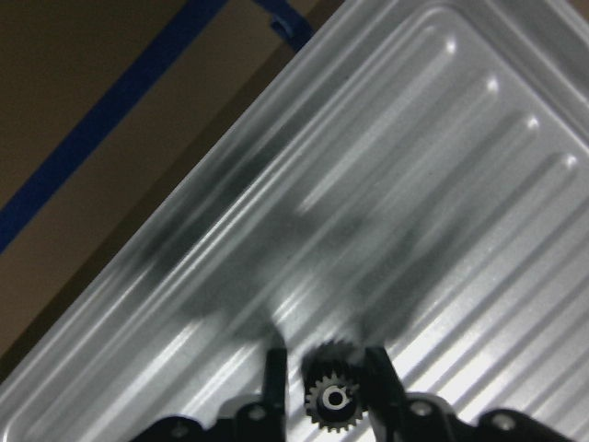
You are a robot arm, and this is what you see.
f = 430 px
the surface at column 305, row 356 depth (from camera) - 152 millimeters
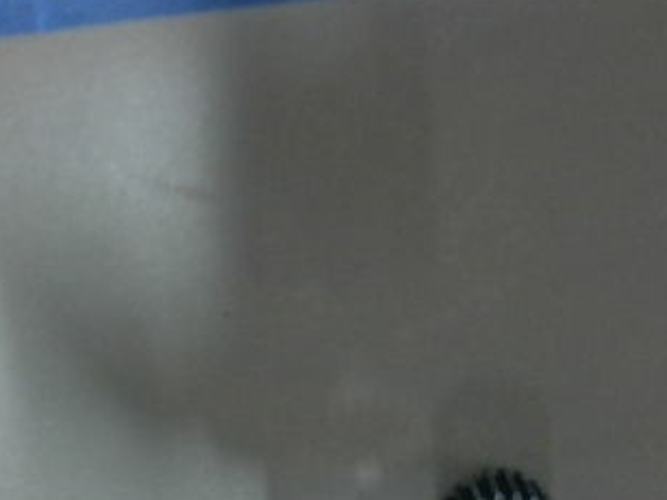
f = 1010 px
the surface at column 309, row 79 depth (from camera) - 174 millimeters
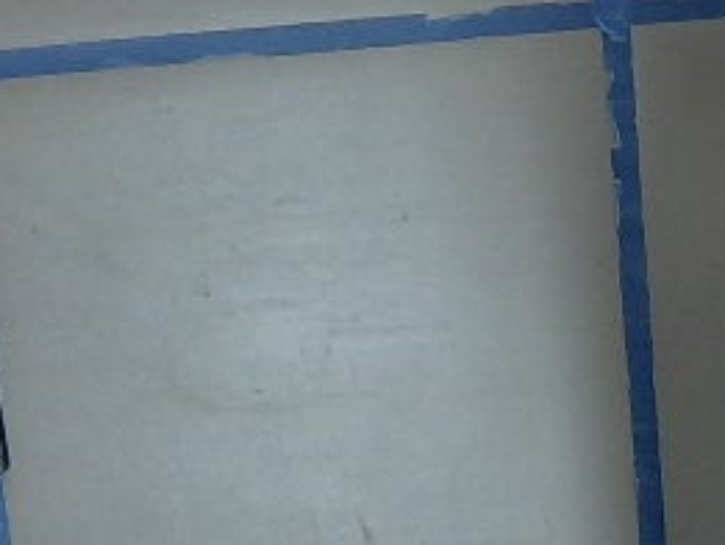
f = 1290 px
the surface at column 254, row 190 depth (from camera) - 463 millimeters
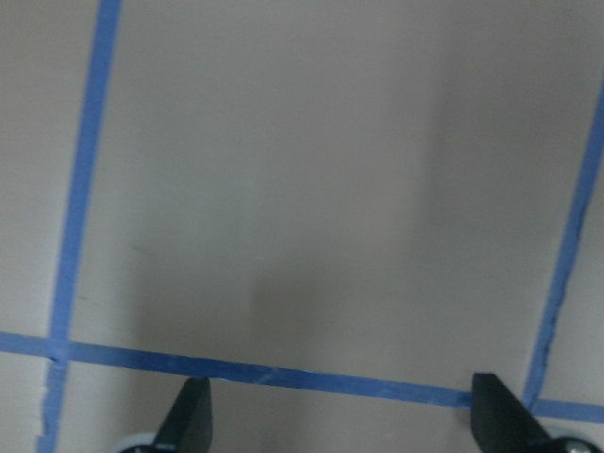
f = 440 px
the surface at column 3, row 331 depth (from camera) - 209 millimeters
